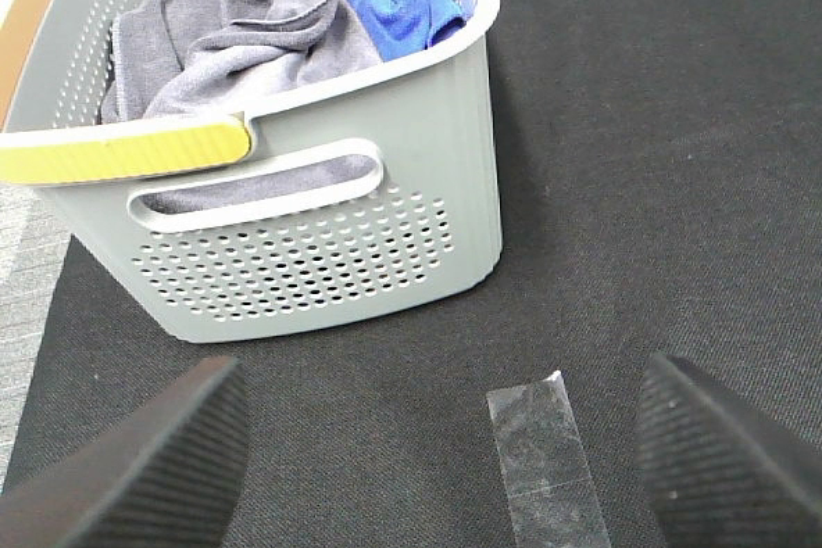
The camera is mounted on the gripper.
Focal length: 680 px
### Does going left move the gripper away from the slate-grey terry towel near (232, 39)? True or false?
false

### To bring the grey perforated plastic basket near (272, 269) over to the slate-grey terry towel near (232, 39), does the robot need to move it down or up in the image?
up

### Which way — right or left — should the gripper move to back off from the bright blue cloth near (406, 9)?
right

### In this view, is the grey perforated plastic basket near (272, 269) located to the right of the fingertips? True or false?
false

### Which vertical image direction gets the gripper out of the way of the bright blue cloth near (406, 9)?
down

